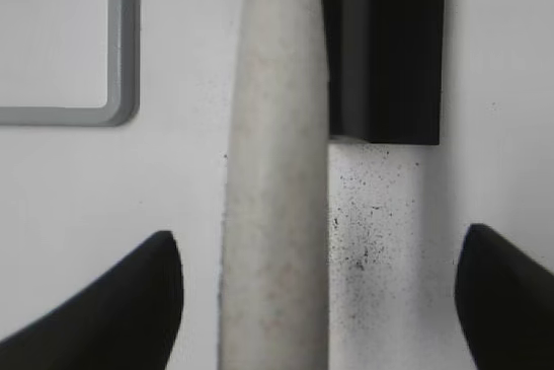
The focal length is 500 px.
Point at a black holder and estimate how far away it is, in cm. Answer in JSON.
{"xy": [386, 42], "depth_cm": 21.3}
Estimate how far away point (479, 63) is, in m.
0.213
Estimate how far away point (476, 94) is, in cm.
21.4
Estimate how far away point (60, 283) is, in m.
0.245
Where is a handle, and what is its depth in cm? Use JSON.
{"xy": [275, 193], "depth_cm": 8.1}
